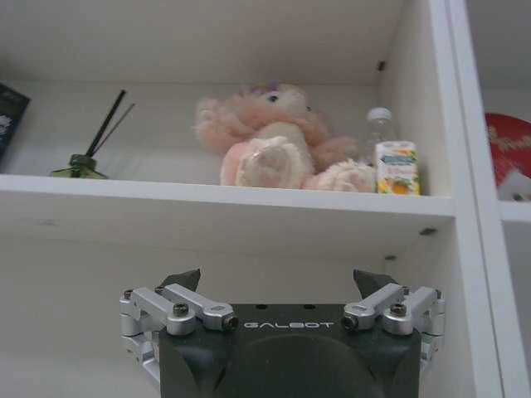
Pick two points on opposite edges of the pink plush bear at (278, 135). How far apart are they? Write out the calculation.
Real span ≈ 21.5 cm
Edge pixels: (195, 131), (353, 139)
Span in the image = √((353 − 195)² + (139 − 131)²) = 158 px
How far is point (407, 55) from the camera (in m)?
0.43
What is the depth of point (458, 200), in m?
0.28
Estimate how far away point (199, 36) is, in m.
0.53
